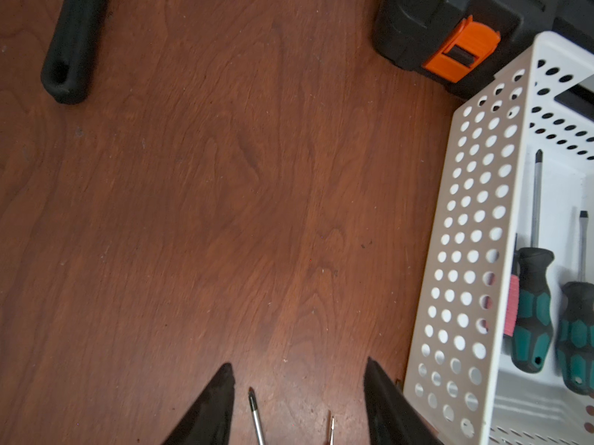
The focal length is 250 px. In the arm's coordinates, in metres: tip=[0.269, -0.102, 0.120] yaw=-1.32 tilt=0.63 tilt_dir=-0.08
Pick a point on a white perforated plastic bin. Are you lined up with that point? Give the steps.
White perforated plastic bin: at (483, 402)
Spot straight below the gripper: (266, 313)
Offset right in the image: about 0.120 m
Offset up in the image: about -0.039 m
Image right, in the arm's axes = (cos(yaw), sin(yaw)) = (cos(-1.32), sin(-1.32)) = (0.248, -0.969)
Image up, in the arm's axes = (-sin(yaw), cos(yaw)) = (0.969, 0.248)
Move = offset right * image right + offset up * image up = 0.120 * (0.248, -0.969) + (-0.039) * (0.969, 0.248) = (-0.008, -0.126) m
New position = tip + move = (0.269, -0.102) + (-0.008, -0.126) = (0.261, -0.228) m
Distance to move = sqrt((-0.008)^2 + (-0.126)^2) = 0.126 m
Lined up (within 0.02 m)? 0.126 >= 0.02, so no
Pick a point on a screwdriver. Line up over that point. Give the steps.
Screwdriver: at (533, 323)
Spot straight below the gripper: (266, 313)
Offset right in the image: about 0.239 m
Offset up in the image: about -0.014 m
Image right, in the arm's axes = (cos(yaw), sin(yaw)) = (cos(-1.32), sin(-1.32)) = (0.248, -0.969)
Image up, in the arm's axes = (-sin(yaw), cos(yaw)) = (0.969, 0.248)
Move = offset right * image right + offset up * image up = 0.239 * (0.248, -0.969) + (-0.014) * (0.969, 0.248) = (0.046, -0.235) m
New position = tip + move = (0.269, -0.102) + (0.046, -0.235) = (0.315, -0.337) m
Distance to move = sqrt(0.046^2 + (-0.235)^2) = 0.239 m
Lined up to begin with (within 0.02 m)? 0.239 >= 0.02, so no
